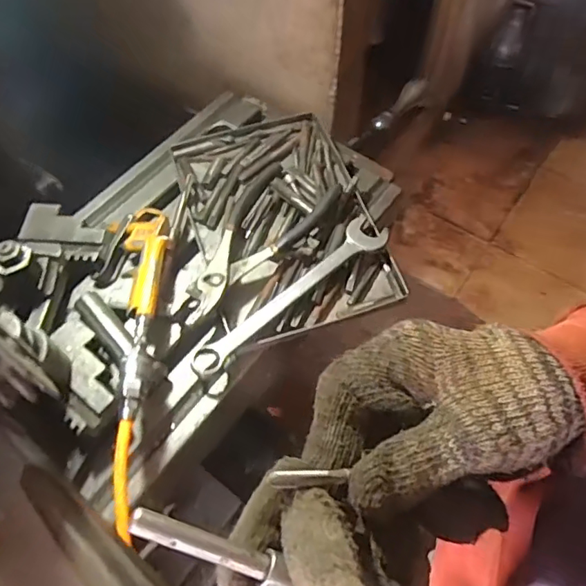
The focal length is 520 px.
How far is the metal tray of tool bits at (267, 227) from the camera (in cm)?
52.1
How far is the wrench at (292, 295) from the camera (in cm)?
46.4
